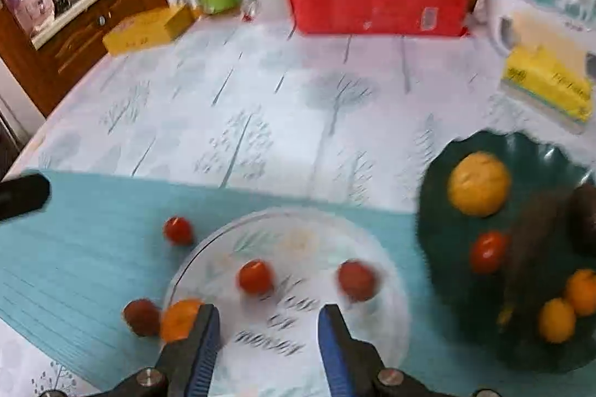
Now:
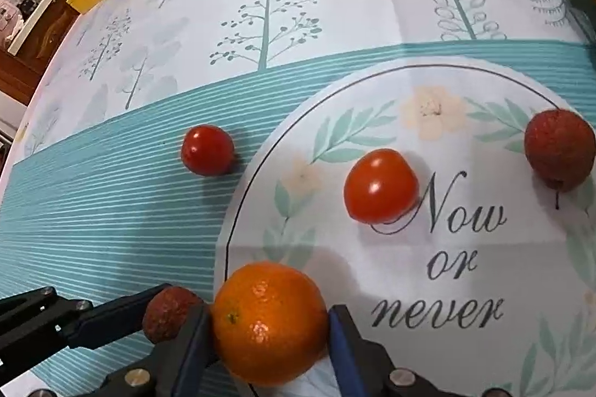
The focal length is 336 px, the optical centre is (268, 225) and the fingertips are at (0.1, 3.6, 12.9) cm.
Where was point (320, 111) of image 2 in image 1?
[244, 227]
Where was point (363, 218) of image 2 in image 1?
[244, 290]
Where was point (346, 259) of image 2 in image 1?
[233, 306]
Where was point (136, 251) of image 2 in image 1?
[121, 272]
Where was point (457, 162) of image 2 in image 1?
[302, 275]
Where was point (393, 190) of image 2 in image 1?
[260, 281]
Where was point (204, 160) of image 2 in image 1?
[176, 236]
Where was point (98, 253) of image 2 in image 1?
[95, 266]
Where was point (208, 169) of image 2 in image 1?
[176, 240]
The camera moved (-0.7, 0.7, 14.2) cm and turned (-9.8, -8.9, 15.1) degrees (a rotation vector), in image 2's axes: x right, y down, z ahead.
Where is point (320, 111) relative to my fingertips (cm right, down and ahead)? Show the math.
Match in image 1: (244, 227)
Lens distortion: too large to triangulate
Depth ≈ 16.1 cm
Right of the camera ≈ 2.7 cm
Down from the camera ≈ -5.8 cm
Offset = (right, down, depth) - fingertips = (2.7, -5.8, 16.1) - (0.1, 3.6, 12.9) = (2.6, -9.4, 3.2) cm
Between the fingers? no
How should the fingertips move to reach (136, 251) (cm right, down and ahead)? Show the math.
Match in image 1: (121, 272)
Lens distortion: too large to triangulate
Depth ≈ 18.9 cm
Right of the camera ≈ -7.8 cm
Down from the camera ≈ 1.6 cm
Offset = (right, down, depth) - fingertips = (-7.8, 1.6, 18.9) - (0.1, 3.6, 12.9) = (-7.9, -2.0, 6.0) cm
Between the fingers? no
